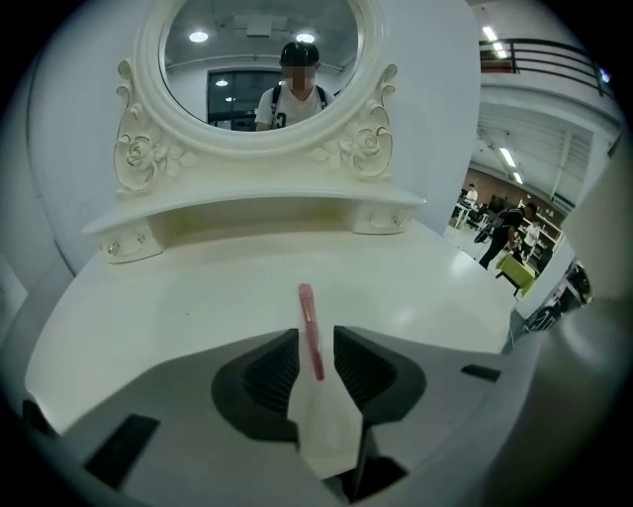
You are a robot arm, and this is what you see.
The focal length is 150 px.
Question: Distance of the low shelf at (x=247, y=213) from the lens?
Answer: It's about 31.0 cm away.

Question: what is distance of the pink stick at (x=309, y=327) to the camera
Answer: I'd estimate 13.5 cm.

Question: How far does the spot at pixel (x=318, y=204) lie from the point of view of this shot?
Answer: The camera is 34.6 cm from the spot at pixel (x=318, y=204).

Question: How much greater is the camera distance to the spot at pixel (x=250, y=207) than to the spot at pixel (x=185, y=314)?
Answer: The spot at pixel (x=250, y=207) is farther by 17.6 cm.

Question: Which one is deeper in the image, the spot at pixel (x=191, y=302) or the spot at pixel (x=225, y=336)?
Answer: Farther: the spot at pixel (x=191, y=302)

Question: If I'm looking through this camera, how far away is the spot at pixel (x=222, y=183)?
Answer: It's about 26.4 cm away.

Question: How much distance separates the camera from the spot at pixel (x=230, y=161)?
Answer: Estimated at 24.6 cm.

